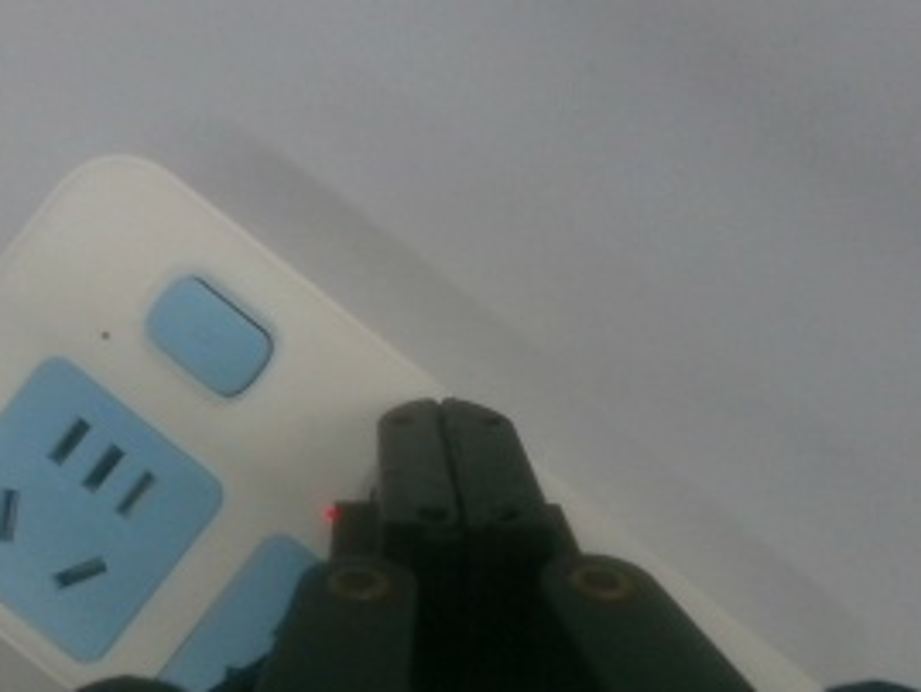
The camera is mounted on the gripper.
Input: Would the NumPy slice img[:, :img.shape[1] // 2] include the blue rocker switch?
Output: yes
Input: To move the blue rocker switch closer to the middle of the picture, which way would it have to go, right or left?
Output: right
